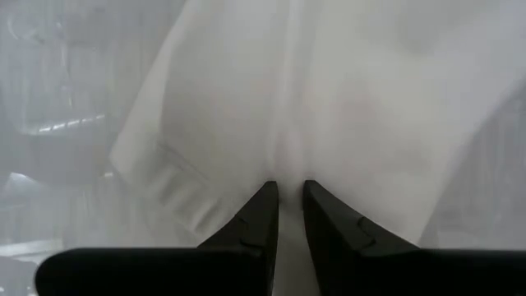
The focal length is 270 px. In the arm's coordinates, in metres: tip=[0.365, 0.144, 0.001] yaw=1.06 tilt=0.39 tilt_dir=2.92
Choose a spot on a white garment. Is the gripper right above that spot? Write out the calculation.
White garment: at (287, 161)
Where the gripper would land: (291, 194)
Error right in the picture ~ -0.002 m
Error up in the picture ~ 0.014 m
Picture right, in the arm's axes = (cos(yaw), sin(yaw)) = (cos(1.06), sin(1.06)) = (0.489, 0.872)
Picture up, in the arm's axes = (-sin(yaw), cos(yaw)) = (-0.872, 0.489)
Move = error right * picture right + error up * picture up = -0.002 * (0.489, 0.872) + 0.014 * (-0.872, 0.489) = (-0.013, 0.005) m
New position = tip + move = (0.365, 0.144) + (-0.013, 0.005) = (0.352, 0.149) m
Distance to move = sqrt((-0.013)**2 + 0.005**2) = 0.014 m
Lined up (within 0.02 m)? 0.014 < 0.02, so yes
